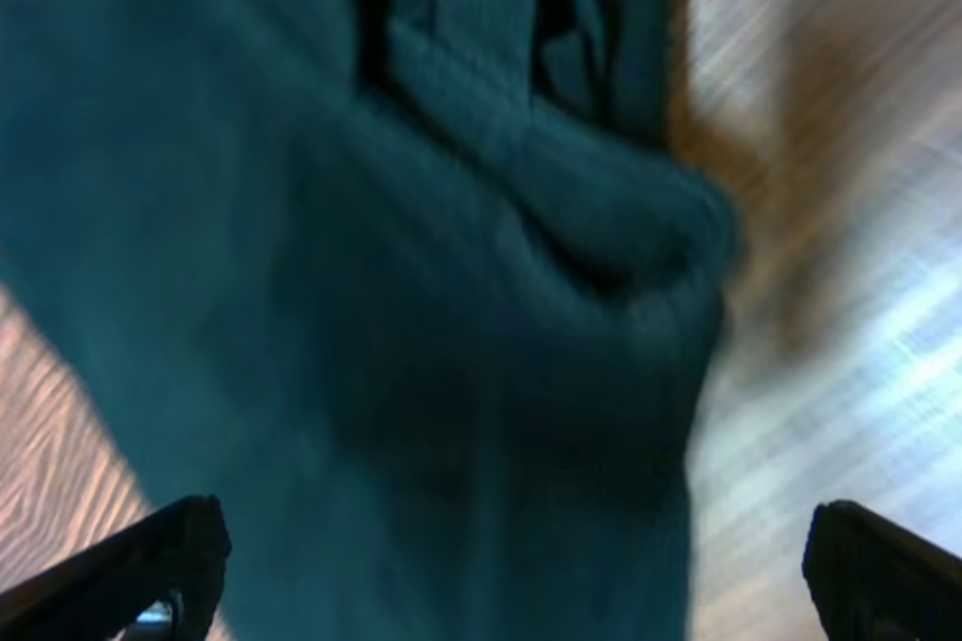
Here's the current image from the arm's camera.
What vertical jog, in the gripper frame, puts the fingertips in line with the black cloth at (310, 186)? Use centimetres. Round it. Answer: Up by 4 cm.
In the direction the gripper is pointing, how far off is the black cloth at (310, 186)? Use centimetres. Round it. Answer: About 5 cm.
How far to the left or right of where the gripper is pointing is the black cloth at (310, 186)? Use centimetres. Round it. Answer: Left by 4 cm.
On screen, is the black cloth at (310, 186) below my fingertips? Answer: No.
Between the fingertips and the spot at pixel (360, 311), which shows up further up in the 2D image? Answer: The spot at pixel (360, 311).
